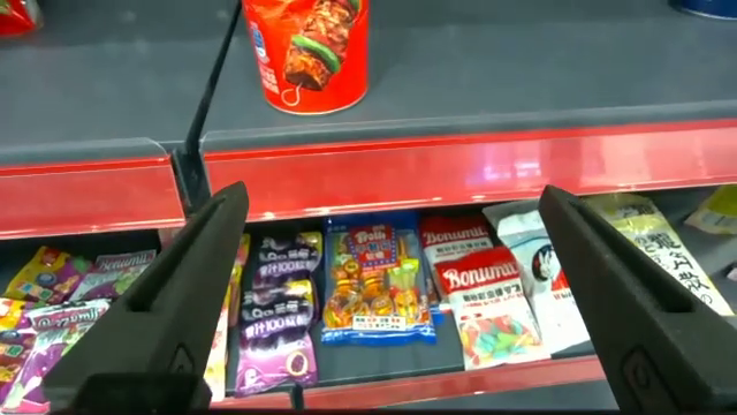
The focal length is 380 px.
closer to camera: pixel <499, 27> or pixel <88, 201>?

Pixel <88, 201>

How far does pixel <147, 248> lie from the point of view of this shot (m)?

0.647 m

If you measured straight from pixel <655, 128> to pixel <653, 229> with a ruler, what would you get (m)?

0.557 m

Give me the direct distance from pixel <147, 248> to pixel <88, 201>. Measure in m.

0.499 m

Does the gap between the lens and pixel <617, 178> exceed 0.3 m?

No

So which is further, pixel <693, 304> or pixel <655, 128>?

Pixel <655, 128>

